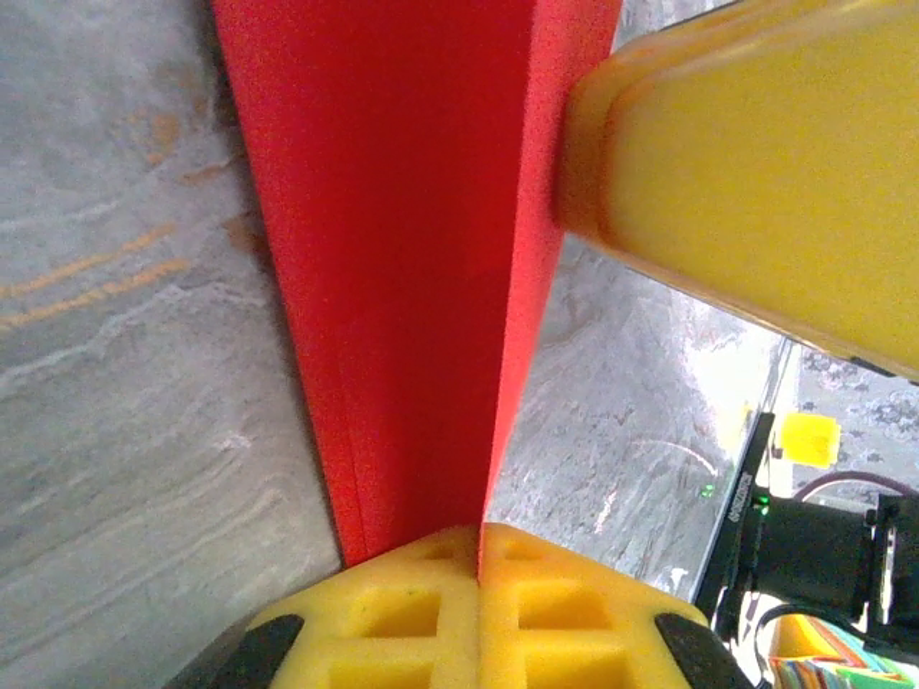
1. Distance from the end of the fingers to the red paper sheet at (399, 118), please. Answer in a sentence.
The Euclidean distance from the gripper fingertips to the red paper sheet at (399, 118) is 0.069 metres.
